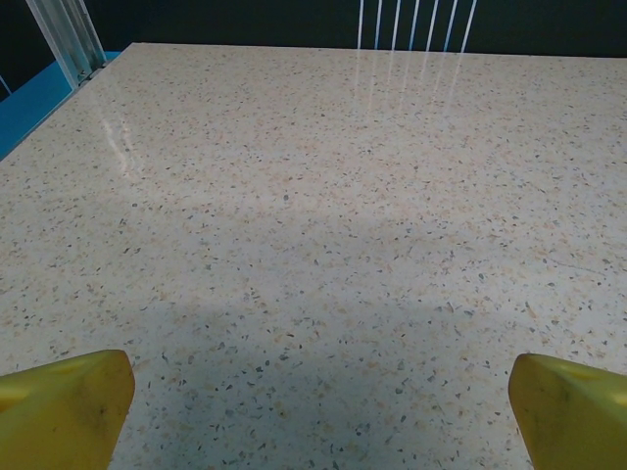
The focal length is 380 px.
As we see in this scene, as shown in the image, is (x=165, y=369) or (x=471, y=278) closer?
(x=165, y=369)

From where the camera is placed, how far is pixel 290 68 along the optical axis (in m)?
0.380

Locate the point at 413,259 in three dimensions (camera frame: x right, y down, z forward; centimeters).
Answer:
(5.6, 1.4, 21.4)

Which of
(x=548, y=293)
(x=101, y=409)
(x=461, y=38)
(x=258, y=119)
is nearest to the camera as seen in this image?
(x=101, y=409)

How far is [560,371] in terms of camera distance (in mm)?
78

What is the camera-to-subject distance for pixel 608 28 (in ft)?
1.235

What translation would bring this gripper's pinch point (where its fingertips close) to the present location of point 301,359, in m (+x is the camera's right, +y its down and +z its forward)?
(-0.007, 0.023, 0.082)

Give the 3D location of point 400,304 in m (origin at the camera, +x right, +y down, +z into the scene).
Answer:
(0.044, 0.036, 0.195)

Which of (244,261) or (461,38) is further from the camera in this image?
(461,38)

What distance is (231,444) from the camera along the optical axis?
152 millimetres

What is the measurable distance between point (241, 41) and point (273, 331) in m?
0.362

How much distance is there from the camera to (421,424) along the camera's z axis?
155mm

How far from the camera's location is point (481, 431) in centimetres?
15.3

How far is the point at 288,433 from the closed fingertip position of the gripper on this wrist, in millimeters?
78

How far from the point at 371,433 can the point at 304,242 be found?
0.108 metres

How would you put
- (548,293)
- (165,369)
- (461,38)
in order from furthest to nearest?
(461,38)
(548,293)
(165,369)

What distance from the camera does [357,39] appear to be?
1.340ft

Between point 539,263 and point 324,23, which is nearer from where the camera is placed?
point 539,263

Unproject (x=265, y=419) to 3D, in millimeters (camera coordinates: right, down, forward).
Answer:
(-20, 77, 158)

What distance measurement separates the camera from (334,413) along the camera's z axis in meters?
0.159

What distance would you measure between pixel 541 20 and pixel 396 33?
14.2 centimetres

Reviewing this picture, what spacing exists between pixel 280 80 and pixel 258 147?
110 mm

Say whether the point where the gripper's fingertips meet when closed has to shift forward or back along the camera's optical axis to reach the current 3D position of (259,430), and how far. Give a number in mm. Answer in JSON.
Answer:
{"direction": "forward", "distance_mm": 62}

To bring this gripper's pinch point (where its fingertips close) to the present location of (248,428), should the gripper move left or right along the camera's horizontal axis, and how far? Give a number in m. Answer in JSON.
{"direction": "left", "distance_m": 0.028}

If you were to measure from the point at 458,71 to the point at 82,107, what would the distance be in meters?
0.351

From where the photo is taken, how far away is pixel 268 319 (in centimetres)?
19.0

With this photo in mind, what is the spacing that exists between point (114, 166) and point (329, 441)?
0.775 feet
